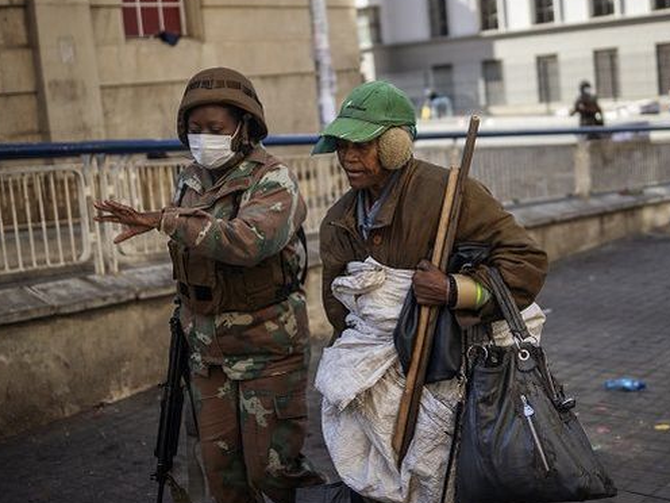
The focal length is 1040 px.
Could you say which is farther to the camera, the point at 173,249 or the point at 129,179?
the point at 129,179

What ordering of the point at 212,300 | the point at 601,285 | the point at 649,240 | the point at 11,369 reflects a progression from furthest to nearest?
the point at 649,240 > the point at 601,285 > the point at 11,369 > the point at 212,300

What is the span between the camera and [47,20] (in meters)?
9.83

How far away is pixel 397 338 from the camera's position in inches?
127

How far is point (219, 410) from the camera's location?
13.2 ft

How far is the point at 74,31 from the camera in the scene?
10043 mm

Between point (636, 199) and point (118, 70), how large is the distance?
6.02m

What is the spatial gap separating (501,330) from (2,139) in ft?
24.9

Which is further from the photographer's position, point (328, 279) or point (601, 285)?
point (601, 285)

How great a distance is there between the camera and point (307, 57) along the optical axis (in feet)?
40.2

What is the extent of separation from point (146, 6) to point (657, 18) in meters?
30.2

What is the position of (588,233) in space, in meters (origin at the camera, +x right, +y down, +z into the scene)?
(2.74, -0.20, 11.20)

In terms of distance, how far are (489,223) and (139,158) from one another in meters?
4.12

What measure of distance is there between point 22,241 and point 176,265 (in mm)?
2705

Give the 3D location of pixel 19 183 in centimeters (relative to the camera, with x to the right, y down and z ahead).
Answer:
(-192, -41, 633)

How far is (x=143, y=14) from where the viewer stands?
1092 centimetres

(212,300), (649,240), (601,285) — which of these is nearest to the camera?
(212,300)

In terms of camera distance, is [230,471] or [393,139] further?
[230,471]

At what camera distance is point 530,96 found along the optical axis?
4078 cm

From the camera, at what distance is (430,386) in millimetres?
3273

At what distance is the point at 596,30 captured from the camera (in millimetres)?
39001

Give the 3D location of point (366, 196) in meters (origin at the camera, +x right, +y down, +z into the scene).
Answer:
(0.11, -0.18, 3.48)

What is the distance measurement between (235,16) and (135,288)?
5.68 metres
